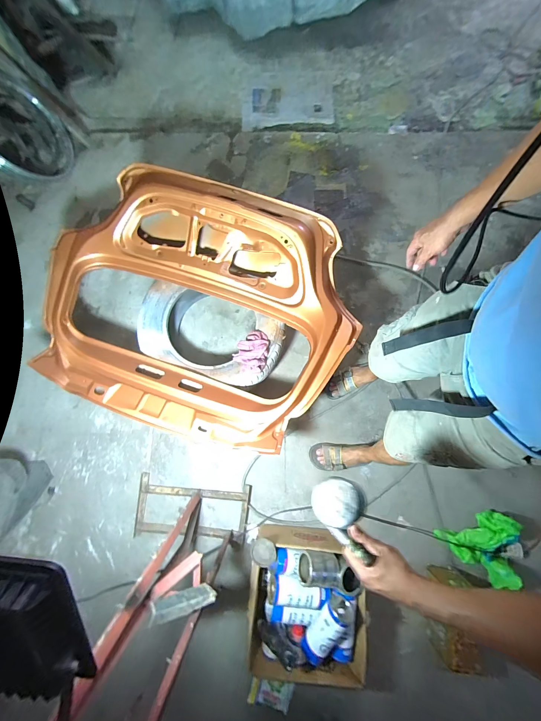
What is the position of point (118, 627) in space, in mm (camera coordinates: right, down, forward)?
(-344, 604, 626)

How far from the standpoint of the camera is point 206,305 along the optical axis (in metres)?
1.347

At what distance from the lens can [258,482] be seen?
119.2 cm

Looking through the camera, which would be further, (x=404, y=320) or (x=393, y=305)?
(x=393, y=305)

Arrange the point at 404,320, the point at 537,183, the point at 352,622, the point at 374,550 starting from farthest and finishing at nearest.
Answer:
1. the point at 352,622
2. the point at 404,320
3. the point at 374,550
4. the point at 537,183

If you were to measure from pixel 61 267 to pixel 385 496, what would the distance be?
5.183 feet

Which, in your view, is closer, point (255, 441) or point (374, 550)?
point (374, 550)

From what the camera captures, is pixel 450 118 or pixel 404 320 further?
pixel 450 118

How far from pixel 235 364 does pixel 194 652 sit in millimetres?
1126

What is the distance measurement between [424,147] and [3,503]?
8.841 feet

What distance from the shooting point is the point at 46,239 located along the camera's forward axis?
1.423 meters

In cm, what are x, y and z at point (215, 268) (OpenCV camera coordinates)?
(-21.7, -36.3, 109.7)

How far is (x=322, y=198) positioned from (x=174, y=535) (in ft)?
5.380

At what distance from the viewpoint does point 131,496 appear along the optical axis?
119.9 cm

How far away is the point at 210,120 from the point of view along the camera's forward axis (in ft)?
5.382

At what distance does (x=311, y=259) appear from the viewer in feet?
3.259

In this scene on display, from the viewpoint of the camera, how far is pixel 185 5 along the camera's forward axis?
5.351 feet

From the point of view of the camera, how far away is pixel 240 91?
1654mm

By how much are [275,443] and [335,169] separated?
1.437 m

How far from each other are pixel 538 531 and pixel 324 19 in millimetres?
2868

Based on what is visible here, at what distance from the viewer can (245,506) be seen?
3.814ft

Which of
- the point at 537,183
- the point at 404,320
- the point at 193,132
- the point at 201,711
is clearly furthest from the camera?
the point at 193,132

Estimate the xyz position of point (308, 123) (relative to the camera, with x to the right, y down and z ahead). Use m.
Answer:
(0.221, -1.380, 1.609)
